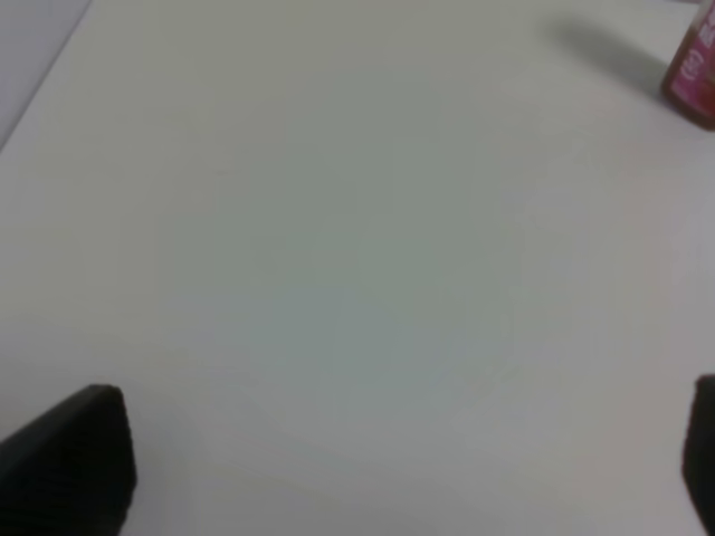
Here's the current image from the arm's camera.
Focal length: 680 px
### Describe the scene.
A plain, pale surface fills most of the view and is largely empty. A dark reddish item with a pink label and light markings is partly visible at the top right, casting a soft shadow. Two black gripper fingers show at the lower left and right edges.

### depth of the bottle located at x=693, y=73
Roughly is fine. Don't use digits.
forty-six centimetres

### I need the depth offset of the spot at pixel x=400, y=98 relative to the spot at pixel x=234, y=505, please. Roughly is fine. Don't use digits.
nineteen centimetres

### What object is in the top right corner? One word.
Bottle

### How far away does the spot at pixel x=43, y=214 sit from the point where this was shot? Roughly is fine. Don't use digits.
thirty-nine centimetres

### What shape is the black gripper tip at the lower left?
Wedge-like with a rounded tip

### Estimate the camera's range to the spot at pixel x=619, y=285. Roughly is fine. Don't use digits.
thirty-eight centimetres

